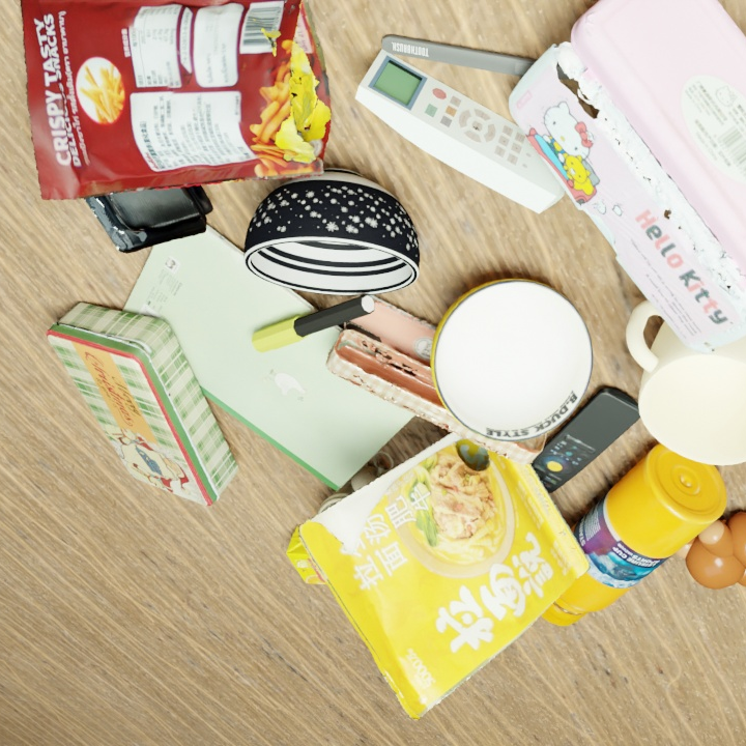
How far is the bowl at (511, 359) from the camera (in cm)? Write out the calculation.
Edge pixels: (511, 278), (511, 442)
Physical span across the line of sight ≈ 12.1 cm
Span in pixels = 442 − 278 = 164 px
Focal length ≈ 950 px
Depth = focal length × physical span ÷ span in pixels = 950 × 12.1 ÷ 164 = 70.1 cm
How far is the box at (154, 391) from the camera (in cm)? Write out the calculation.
Edge pixels: (86, 302), (209, 505)
Physical span across the line of sight ≈ 21.9 cm
Span in pixels = √((209 − 86)² + (505 − 302)²) = 237 px
Depth = focal length × physical span ÷ span in pixels = 950 × 21.9 ÷ 237 = 87.8 cm
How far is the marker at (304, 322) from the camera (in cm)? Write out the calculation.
Edge pixels: (252, 343), (373, 304)
Physical span across the line of sight ≈ 9.9 cm
Span in pixels = √((373 − 252)² + (343 − 304)²) = 127 px
Depth = focal length × physical span ÷ span in pixels = 950 × 9.9 ÷ 127 = 74.1 cm
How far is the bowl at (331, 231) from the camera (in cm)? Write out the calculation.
Edge pixels: (244, 241), (419, 241)
Physical span across the line of sight ≈ 12.2 cm
Span in pixels = 419 − 244 = 175 px
Depth = focal length × physical span ÷ span in pixels = 950 × 12.2 ÷ 175 = 66.2 cm
